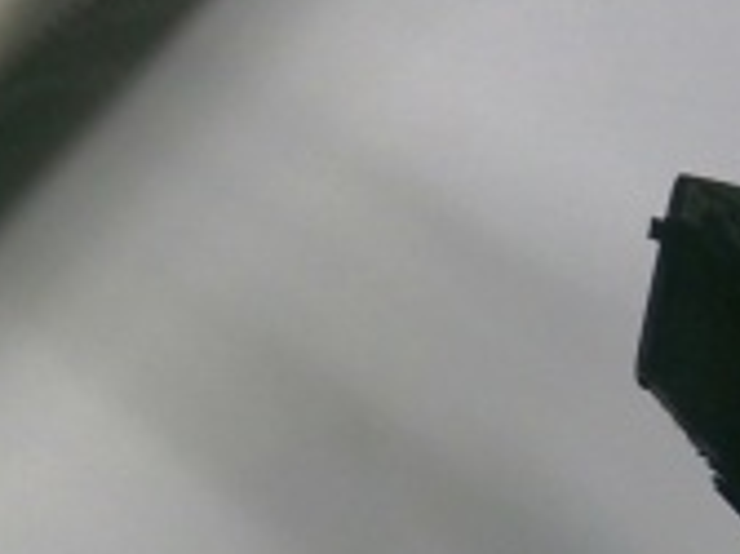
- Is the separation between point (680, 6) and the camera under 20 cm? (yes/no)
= No.
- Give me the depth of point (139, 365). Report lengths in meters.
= 0.254
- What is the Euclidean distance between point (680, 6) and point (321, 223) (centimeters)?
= 12.9
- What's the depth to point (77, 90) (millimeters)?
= 285
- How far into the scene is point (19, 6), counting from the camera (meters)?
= 0.217
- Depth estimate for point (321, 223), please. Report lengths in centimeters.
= 27.3
